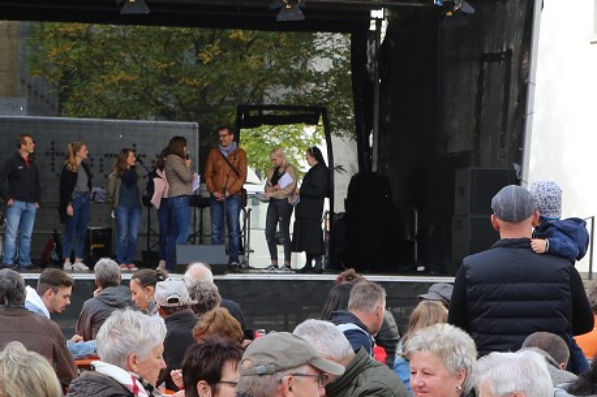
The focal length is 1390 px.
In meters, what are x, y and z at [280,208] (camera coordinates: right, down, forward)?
(-0.24, 0.14, 18.65)

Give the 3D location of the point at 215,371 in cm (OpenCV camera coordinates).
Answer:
(-26, 54, 431)

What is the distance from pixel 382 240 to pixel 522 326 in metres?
11.0

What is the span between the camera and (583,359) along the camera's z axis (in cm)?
678

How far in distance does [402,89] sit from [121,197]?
3895 millimetres

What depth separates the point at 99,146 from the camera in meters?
19.5

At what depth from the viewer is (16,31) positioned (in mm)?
18467

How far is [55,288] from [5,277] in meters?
1.58

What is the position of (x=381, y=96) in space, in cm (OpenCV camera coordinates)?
(109, -134, 1849)

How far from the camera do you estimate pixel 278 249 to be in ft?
61.9

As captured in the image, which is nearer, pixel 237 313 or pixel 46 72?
pixel 237 313

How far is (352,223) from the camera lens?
17.7 m

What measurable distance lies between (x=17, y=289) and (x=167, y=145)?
11686mm

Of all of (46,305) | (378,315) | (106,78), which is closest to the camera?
(378,315)

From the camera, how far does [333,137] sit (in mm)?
19384

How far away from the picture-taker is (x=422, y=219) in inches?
677

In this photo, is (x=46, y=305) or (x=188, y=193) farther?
(x=188, y=193)

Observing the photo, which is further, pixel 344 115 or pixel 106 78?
pixel 106 78

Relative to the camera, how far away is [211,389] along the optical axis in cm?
431

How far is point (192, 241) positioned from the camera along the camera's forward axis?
18.8 m

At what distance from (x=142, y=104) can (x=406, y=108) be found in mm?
7395

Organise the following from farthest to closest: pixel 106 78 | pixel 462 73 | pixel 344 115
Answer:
1. pixel 106 78
2. pixel 344 115
3. pixel 462 73

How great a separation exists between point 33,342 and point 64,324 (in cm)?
651
